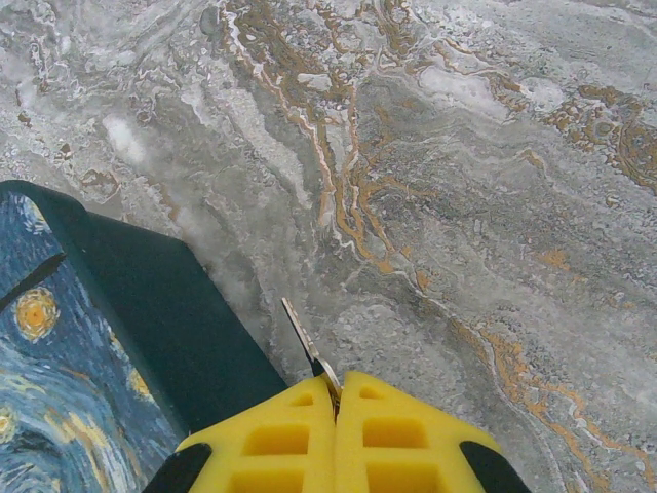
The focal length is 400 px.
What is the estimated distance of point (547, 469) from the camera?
0.445 feet

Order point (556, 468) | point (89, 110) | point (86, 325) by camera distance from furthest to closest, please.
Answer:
point (89, 110) > point (556, 468) > point (86, 325)

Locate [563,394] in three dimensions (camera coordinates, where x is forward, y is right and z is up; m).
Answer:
(0.138, 0.081, -0.052)

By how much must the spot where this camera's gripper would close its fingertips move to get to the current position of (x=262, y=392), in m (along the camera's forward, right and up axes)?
(0.038, -0.023, -0.013)

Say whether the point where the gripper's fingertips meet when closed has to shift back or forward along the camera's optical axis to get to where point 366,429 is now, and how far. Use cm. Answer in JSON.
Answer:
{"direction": "back", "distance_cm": 2.3}

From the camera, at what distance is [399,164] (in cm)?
16.4

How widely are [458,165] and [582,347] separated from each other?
8.0 cm

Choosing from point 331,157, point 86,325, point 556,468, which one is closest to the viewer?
point 86,325

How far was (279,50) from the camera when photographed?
18.4 centimetres

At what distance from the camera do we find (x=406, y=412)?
0.238 ft

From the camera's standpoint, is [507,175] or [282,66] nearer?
[507,175]

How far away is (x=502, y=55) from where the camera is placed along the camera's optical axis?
162 millimetres

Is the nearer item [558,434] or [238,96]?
[558,434]

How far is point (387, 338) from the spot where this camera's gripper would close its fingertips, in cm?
6.4

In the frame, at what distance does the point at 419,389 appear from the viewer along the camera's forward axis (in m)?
0.148

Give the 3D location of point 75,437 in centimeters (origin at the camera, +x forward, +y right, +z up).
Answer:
(9.0, -5.8, -4.3)

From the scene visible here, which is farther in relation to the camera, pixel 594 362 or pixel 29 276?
pixel 594 362

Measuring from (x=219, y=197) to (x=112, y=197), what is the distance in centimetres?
5.6

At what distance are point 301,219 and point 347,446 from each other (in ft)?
0.378

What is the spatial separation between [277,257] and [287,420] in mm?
101

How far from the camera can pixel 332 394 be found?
0.267 ft

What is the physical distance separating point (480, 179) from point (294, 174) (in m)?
0.076

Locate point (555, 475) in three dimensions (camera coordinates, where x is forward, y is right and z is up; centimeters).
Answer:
(13.5, 7.7, -7.8)

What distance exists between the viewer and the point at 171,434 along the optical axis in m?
0.085

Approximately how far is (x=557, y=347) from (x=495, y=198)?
58 mm

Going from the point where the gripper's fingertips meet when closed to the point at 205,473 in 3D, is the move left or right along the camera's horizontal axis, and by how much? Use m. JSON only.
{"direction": "left", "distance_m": 0.019}

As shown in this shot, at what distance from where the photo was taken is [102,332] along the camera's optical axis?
0.091 m
